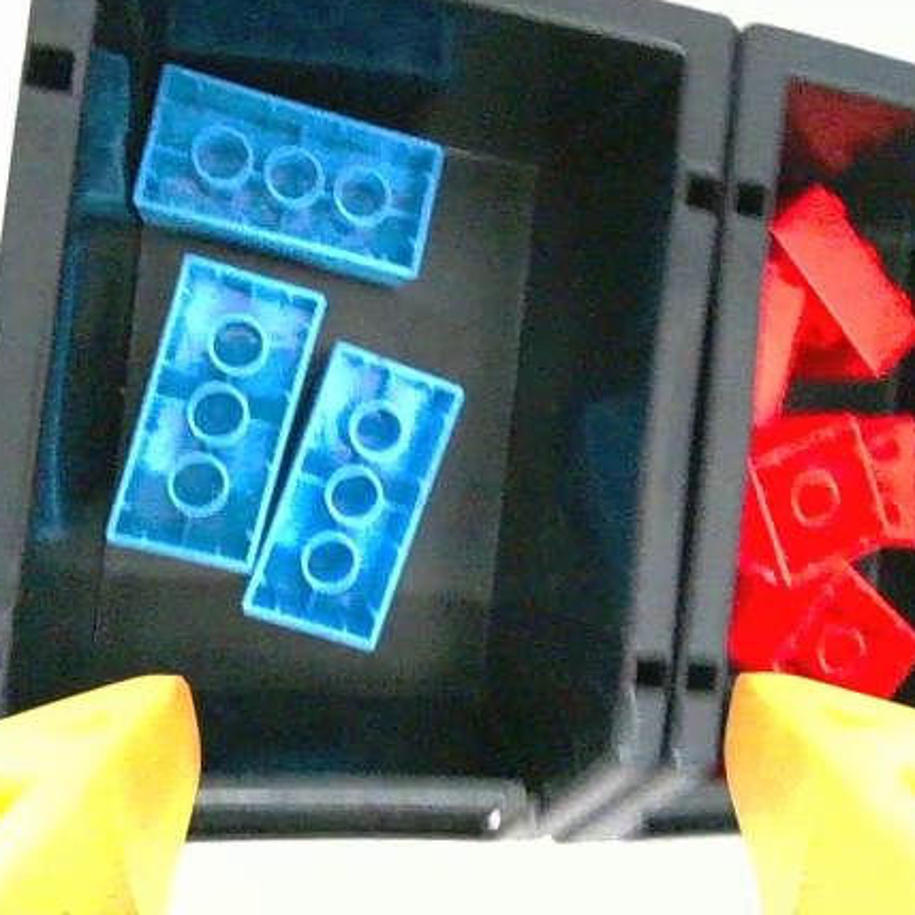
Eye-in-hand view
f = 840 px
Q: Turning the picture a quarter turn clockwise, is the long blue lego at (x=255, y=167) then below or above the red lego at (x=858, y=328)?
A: above
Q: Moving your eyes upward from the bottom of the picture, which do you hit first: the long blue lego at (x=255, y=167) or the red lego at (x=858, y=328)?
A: the red lego
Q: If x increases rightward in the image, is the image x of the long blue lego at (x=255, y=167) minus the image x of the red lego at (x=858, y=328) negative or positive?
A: negative
